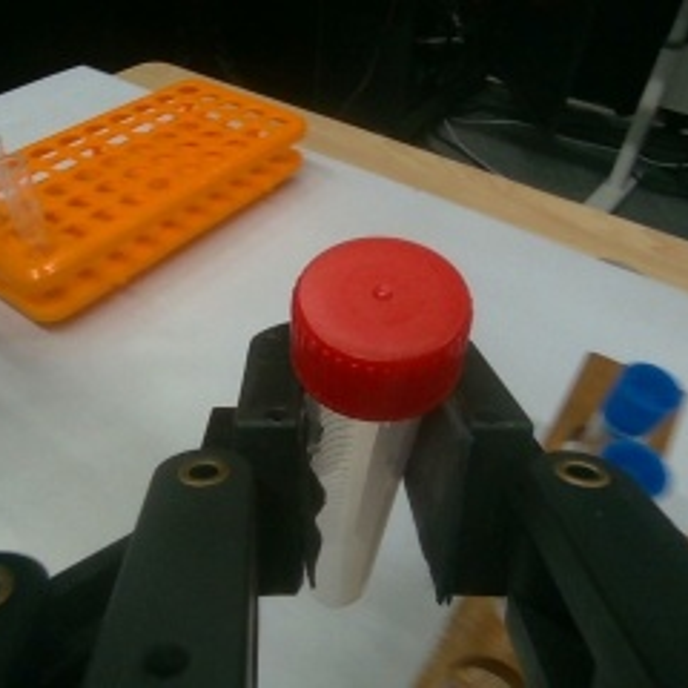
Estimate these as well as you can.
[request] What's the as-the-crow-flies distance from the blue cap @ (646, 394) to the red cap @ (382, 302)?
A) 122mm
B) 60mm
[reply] A)
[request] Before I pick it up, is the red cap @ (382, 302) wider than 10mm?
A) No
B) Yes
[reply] B)
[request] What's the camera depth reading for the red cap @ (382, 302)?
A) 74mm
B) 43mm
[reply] A)
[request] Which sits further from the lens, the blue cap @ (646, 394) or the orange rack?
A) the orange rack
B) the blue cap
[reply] A)
